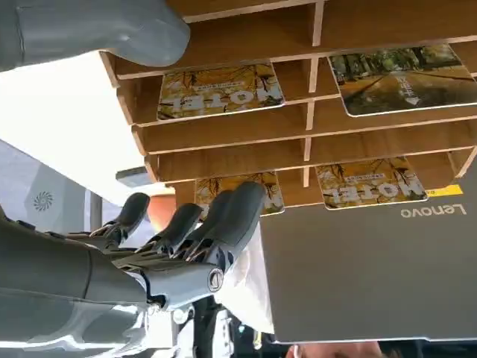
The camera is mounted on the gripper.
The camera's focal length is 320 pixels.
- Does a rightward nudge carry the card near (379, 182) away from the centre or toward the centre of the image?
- away from the centre
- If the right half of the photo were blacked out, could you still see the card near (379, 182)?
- no
